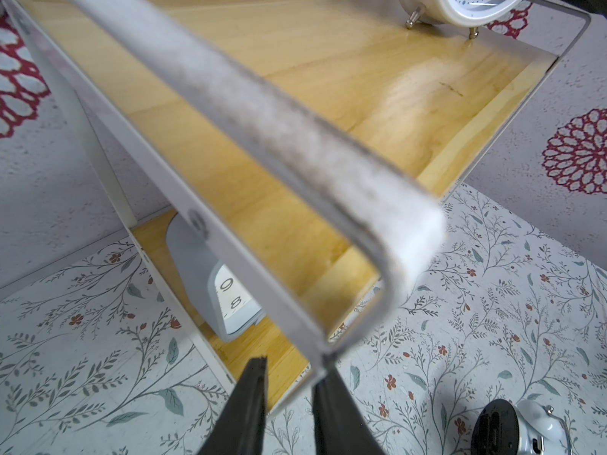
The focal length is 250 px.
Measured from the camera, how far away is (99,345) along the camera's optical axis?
0.31 m

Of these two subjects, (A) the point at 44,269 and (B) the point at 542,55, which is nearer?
(B) the point at 542,55

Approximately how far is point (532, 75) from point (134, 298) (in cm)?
46.7

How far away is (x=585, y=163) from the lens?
56.2 centimetres

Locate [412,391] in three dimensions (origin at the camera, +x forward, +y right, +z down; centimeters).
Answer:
(35.2, 14.7, 20.8)

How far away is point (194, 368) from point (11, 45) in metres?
0.38

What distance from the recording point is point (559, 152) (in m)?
0.58

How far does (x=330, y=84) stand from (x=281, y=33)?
46mm

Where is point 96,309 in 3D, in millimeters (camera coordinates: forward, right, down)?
(337, -280, 104)

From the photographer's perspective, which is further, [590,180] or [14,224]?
[590,180]

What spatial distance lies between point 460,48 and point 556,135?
23.91 inches

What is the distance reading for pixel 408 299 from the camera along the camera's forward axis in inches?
17.15

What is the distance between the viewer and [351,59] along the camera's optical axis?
12.9cm

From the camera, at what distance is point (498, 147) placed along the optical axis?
65.2 cm

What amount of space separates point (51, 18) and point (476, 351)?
1.770ft

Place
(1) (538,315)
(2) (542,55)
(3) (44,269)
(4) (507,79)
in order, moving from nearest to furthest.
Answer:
(4) (507,79) < (2) (542,55) < (3) (44,269) < (1) (538,315)

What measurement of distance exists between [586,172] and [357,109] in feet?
2.46

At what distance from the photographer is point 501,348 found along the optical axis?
0.42 metres

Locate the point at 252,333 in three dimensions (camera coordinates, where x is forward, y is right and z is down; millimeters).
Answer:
(202, -41, 78)

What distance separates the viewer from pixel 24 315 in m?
0.32

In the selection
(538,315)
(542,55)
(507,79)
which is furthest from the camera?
(538,315)

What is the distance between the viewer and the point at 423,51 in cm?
15.5

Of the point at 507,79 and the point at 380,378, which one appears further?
the point at 380,378
